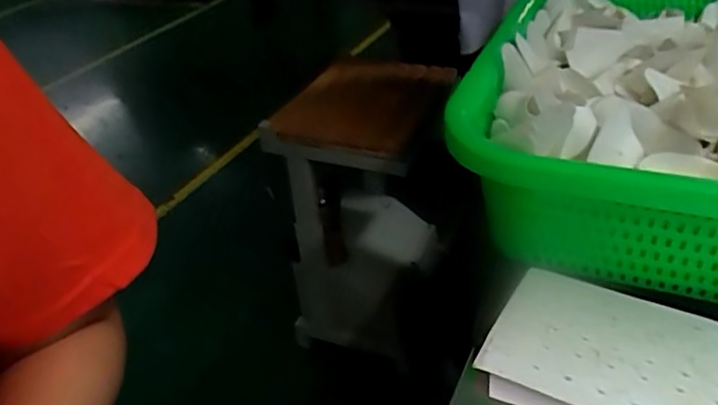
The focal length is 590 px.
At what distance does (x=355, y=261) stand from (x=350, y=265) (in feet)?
0.06

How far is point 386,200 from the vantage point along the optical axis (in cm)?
145.9

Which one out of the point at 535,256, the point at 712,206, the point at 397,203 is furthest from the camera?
the point at 397,203

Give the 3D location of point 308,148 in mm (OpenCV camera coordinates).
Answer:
(-87, -93, 1014)

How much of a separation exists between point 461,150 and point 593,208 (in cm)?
8.6

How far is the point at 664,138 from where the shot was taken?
1.238ft

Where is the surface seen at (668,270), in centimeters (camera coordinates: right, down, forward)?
(19.5, 4.3, 37.2)

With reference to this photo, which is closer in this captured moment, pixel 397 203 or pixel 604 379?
pixel 604 379

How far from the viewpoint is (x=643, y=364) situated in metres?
0.34

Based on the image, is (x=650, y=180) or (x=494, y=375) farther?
(x=494, y=375)

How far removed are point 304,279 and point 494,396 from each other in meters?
0.93

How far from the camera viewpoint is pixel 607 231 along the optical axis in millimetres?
366

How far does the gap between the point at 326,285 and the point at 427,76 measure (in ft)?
1.60

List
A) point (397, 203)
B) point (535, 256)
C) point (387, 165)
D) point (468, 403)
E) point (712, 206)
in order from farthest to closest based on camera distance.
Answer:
point (397, 203)
point (387, 165)
point (535, 256)
point (468, 403)
point (712, 206)

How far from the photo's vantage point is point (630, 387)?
0.33m

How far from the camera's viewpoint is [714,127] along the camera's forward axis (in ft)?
1.24

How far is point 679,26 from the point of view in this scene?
0.52m

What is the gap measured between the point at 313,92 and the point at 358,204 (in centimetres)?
34.4

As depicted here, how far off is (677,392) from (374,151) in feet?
2.35

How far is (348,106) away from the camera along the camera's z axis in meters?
1.19

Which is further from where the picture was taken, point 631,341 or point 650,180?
point 631,341

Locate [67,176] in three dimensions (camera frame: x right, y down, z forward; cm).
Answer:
(-15.5, -1.4, 31.3)

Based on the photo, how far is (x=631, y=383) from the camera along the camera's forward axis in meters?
0.33
